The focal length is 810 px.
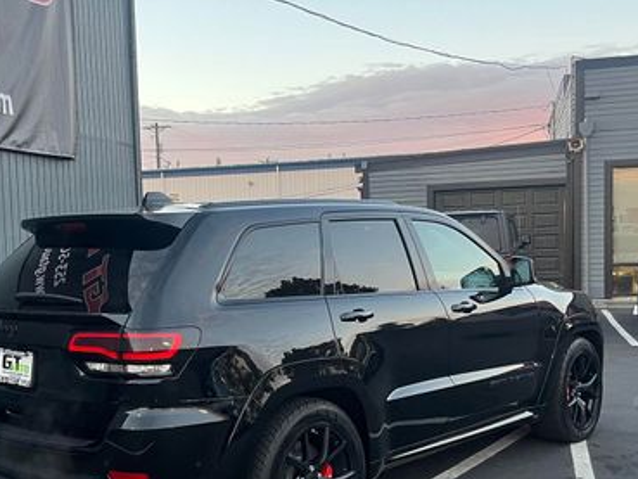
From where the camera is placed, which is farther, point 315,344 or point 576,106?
point 576,106

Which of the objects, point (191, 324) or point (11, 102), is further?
point (11, 102)

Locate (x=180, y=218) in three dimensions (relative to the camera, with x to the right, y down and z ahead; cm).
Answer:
(-63, -9, 365)

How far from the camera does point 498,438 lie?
6.20 metres

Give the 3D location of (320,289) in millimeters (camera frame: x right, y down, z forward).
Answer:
(6, 255, 4065)

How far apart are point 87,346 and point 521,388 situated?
3181 millimetres

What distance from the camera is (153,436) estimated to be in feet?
10.6

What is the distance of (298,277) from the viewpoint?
3986 millimetres

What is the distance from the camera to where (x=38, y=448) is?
11.2ft

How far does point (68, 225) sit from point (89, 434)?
1.02 metres

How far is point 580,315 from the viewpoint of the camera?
20.2 feet

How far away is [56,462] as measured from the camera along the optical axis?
336cm

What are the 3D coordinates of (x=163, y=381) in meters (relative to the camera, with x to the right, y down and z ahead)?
(-0.64, 0.59, 3.26)

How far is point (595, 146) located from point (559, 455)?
39.7 ft

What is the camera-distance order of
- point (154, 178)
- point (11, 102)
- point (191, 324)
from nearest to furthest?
point (191, 324)
point (11, 102)
point (154, 178)

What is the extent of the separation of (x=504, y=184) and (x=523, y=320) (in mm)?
12869

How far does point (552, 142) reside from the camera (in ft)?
57.7

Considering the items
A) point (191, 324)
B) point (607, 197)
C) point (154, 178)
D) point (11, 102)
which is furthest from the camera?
point (154, 178)

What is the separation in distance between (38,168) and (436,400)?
4390 mm

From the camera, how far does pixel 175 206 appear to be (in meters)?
4.01

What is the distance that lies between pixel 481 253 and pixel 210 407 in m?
2.65

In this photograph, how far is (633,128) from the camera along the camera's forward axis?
54.6 ft

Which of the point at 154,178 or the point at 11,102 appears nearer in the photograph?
the point at 11,102
